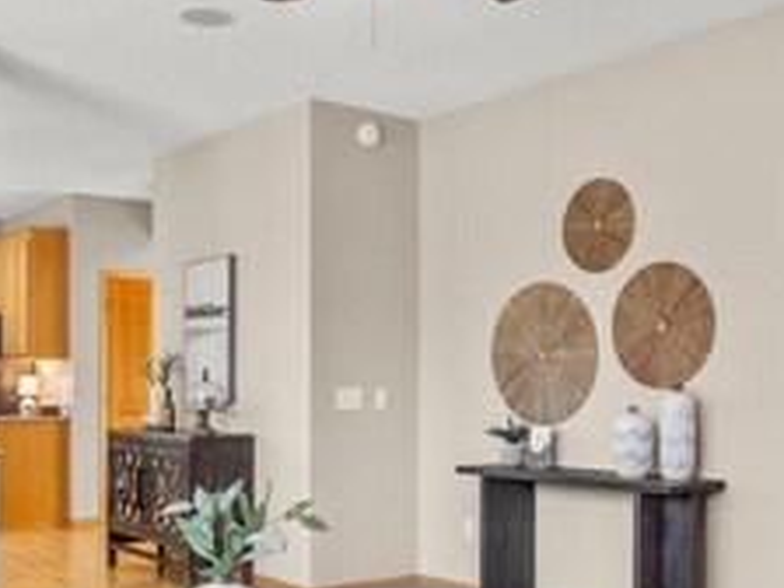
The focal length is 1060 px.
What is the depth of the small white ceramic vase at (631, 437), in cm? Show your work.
Edge pixels: (633, 404), (631, 479)
Physical span ≈ 32.6 cm
Apparent span = √((633 − 631)² + (479 − 404)²) = 75 px
Depth = focal length × physical span ÷ apparent span = 1060 × 32.6 ÷ 75 = 460.7 cm
